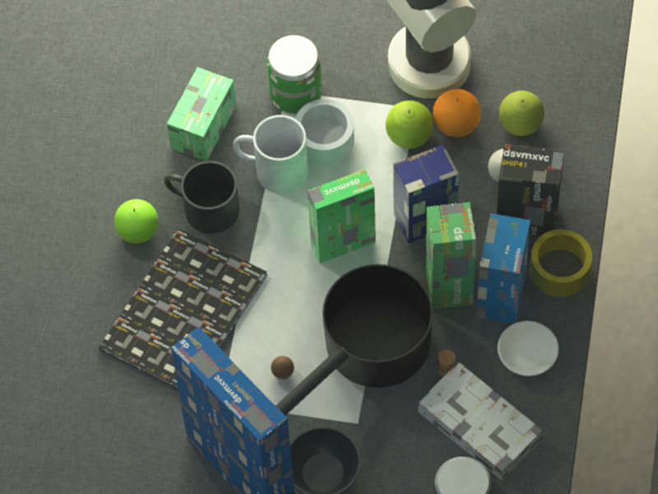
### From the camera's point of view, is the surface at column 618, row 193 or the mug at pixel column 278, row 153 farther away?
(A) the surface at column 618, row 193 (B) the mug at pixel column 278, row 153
(A) the surface at column 618, row 193

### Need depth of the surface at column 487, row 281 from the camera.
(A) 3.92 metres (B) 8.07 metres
(A) 3.92 metres

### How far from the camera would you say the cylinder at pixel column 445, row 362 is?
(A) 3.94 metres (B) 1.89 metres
(A) 3.94 metres

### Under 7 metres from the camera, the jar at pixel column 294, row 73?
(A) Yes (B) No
(A) Yes

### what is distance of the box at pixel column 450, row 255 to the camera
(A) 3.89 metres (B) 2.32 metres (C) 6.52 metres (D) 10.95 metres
(A) 3.89 metres

